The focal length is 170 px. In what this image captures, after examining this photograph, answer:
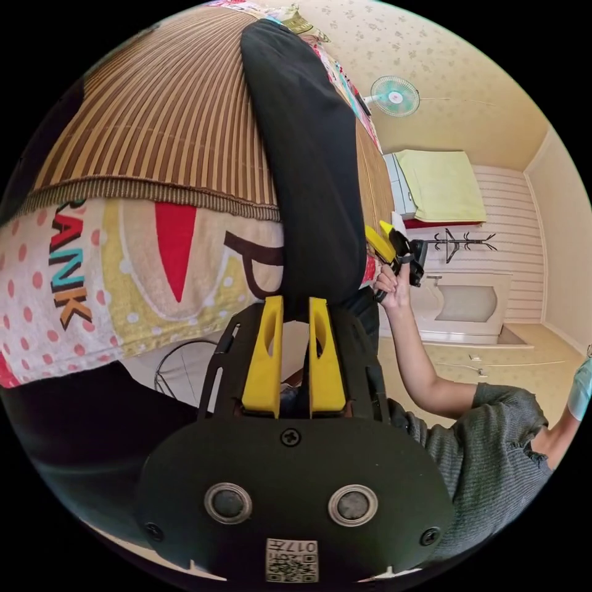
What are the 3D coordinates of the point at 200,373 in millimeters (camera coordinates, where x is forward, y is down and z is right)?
(796, 376, -522)

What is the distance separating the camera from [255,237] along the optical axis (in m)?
0.163

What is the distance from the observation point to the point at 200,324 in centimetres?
15.2

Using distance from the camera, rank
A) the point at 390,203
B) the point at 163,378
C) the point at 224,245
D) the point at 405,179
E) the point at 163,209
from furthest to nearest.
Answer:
the point at 405,179
the point at 390,203
the point at 163,378
the point at 224,245
the point at 163,209

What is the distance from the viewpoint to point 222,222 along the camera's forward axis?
0.435 ft

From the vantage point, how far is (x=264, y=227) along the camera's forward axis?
17.0cm

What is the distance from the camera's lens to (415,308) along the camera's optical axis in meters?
2.391

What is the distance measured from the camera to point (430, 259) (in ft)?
7.121

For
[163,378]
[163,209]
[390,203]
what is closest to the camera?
[163,209]

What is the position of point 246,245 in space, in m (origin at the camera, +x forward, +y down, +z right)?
(0.156, -0.055, -0.049)

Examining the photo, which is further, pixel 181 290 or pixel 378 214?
pixel 378 214

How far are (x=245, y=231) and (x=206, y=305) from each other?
0.257 ft

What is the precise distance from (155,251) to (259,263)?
100mm

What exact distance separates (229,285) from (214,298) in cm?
1.8

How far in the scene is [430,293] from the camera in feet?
7.291

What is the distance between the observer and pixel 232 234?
0.142m

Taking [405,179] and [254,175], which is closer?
[254,175]

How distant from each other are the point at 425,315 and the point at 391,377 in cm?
164.9

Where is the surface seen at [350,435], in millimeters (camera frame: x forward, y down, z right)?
(46, 44, 17)

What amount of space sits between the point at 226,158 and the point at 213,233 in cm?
8.0

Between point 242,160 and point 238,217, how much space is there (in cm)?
6.8

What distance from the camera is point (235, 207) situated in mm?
139

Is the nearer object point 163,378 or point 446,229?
point 163,378
